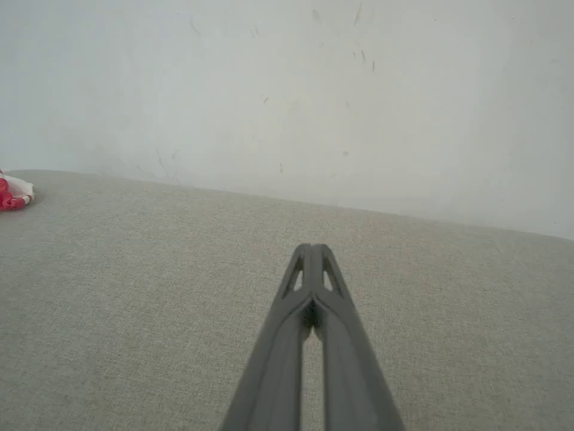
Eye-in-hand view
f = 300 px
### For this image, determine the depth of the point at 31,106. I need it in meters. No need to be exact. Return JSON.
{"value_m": 0.65}

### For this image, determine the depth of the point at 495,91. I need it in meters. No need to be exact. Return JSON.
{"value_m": 0.43}

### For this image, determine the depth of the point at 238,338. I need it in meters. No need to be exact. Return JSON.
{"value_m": 0.25}

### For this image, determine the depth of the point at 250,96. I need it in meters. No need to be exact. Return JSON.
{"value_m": 0.53}

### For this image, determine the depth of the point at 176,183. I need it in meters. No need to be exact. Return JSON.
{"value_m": 0.67}

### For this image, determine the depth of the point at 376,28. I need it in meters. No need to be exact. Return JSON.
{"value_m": 0.43}

